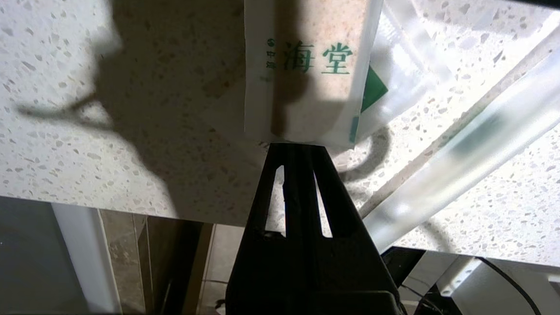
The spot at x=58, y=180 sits 18.4 centimeters from the camera.
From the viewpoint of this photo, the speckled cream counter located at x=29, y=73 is 14.3 centimeters away.
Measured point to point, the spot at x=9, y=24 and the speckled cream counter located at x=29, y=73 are 2.2 centimeters apart.
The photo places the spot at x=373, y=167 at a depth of 18.0 centimeters.
